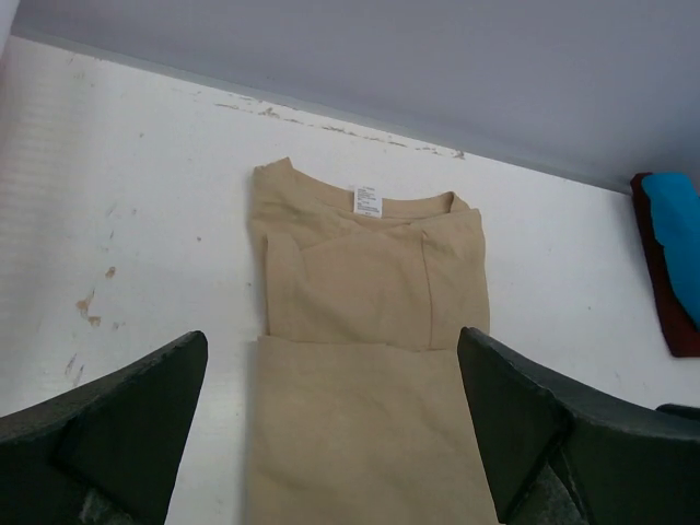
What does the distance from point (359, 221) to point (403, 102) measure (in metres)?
0.152

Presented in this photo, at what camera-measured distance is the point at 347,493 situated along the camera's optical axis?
32.5 cm

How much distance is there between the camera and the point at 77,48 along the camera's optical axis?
37.9 centimetres

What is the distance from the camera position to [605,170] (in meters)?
0.600

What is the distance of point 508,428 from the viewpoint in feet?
0.345

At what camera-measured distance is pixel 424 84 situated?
44.6 centimetres

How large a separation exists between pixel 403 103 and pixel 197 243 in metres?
0.270

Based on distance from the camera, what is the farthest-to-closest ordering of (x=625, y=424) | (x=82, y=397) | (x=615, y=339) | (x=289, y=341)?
(x=615, y=339), (x=289, y=341), (x=82, y=397), (x=625, y=424)

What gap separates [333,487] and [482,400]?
24.4 cm

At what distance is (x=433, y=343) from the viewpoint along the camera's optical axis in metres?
0.403

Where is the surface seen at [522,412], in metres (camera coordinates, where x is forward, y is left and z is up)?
(0.097, -0.038, -0.033)

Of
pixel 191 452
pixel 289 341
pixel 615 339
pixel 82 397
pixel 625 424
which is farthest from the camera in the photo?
pixel 615 339

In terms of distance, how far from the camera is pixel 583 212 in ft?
1.850

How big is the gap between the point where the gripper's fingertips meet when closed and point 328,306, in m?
0.223

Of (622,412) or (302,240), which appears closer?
(622,412)

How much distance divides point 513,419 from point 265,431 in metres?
0.258

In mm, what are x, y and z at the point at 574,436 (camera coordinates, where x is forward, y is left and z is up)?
(74, -38, -30)

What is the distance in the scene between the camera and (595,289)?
518mm

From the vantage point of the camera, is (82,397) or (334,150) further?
(334,150)

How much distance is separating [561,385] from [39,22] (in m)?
0.481

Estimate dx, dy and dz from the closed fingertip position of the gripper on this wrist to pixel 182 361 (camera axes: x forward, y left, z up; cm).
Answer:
(-2.2, 4.4, -0.4)

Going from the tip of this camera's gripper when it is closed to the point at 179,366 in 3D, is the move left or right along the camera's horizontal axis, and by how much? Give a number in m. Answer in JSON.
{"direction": "left", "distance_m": 0.044}

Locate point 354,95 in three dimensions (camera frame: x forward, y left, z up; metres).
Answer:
(0.456, 0.002, 0.183)

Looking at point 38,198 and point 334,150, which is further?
point 334,150

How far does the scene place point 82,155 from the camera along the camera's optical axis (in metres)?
0.345

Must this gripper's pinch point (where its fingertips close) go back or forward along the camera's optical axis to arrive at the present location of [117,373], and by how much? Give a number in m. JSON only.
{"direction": "back", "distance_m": 0.043}

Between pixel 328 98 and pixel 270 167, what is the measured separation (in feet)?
0.402
